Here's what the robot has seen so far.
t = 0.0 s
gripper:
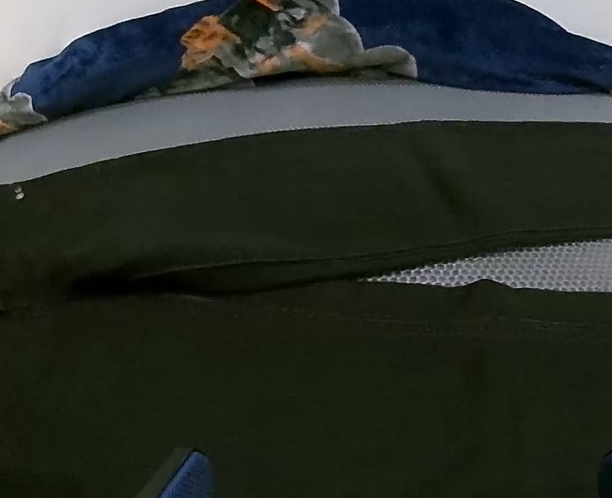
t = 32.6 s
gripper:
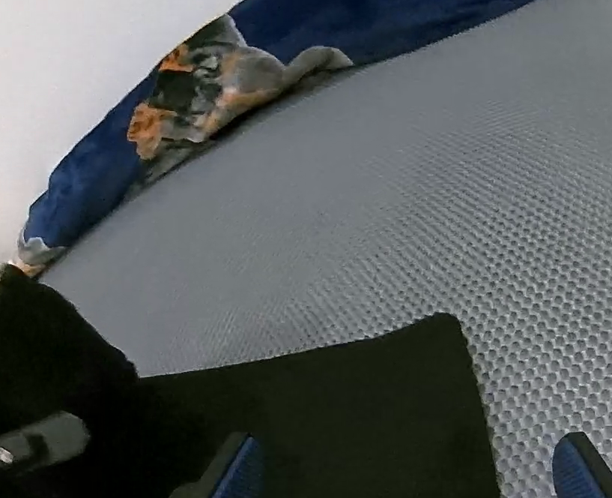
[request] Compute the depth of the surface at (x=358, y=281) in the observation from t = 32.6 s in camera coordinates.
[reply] Estimated at 266 millimetres.
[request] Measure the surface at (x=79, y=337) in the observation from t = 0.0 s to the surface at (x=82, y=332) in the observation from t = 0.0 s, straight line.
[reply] Somewhere around 4 millimetres.
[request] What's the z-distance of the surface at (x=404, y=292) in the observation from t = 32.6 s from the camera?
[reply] Its depth is about 241 millimetres.
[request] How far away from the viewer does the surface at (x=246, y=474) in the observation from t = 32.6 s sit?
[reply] Estimated at 100 millimetres.
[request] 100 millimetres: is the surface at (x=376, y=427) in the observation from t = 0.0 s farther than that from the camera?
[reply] Yep.
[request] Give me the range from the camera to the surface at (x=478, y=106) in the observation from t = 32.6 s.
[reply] The camera is 318 millimetres from the surface at (x=478, y=106) in the observation from t = 32.6 s.
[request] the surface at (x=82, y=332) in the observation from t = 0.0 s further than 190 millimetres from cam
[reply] Yep.
